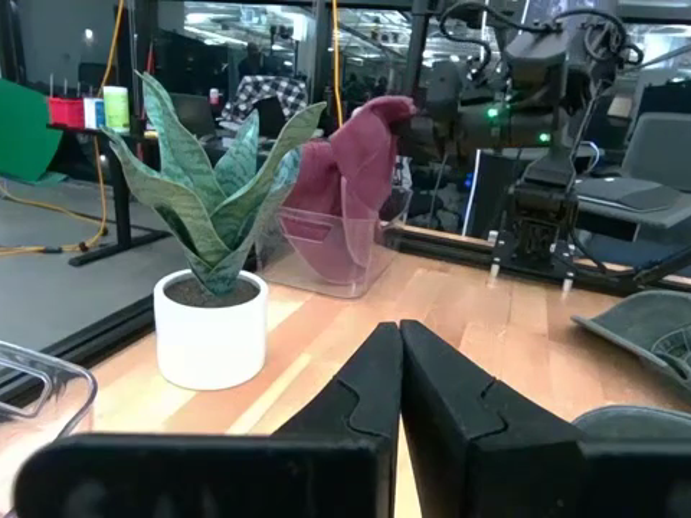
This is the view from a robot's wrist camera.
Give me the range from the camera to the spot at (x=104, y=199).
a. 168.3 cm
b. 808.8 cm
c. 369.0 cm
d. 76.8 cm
c. 369.0 cm
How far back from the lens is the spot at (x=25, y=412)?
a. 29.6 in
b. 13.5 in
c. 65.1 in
b. 13.5 in
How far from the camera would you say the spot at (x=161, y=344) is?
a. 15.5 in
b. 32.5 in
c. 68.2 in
a. 15.5 in
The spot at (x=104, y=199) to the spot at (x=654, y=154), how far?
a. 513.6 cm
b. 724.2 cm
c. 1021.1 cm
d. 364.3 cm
d. 364.3 cm
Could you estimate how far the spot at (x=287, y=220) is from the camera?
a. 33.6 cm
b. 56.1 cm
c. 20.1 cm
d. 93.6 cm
b. 56.1 cm
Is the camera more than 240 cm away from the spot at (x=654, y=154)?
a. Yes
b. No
b. No
